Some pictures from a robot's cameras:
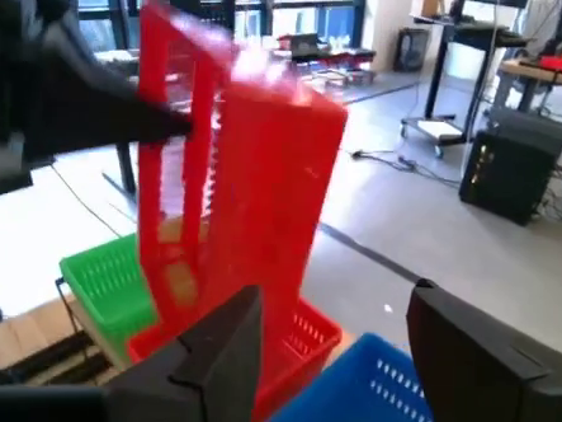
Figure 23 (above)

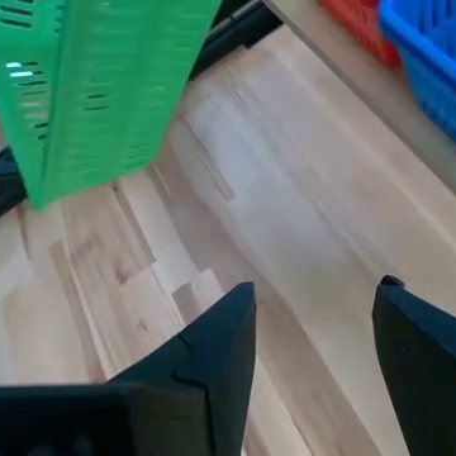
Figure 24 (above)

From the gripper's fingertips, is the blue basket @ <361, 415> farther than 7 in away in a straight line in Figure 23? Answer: yep
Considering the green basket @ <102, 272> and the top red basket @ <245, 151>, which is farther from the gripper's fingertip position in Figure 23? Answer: green basket
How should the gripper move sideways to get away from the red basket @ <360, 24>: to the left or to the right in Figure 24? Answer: left
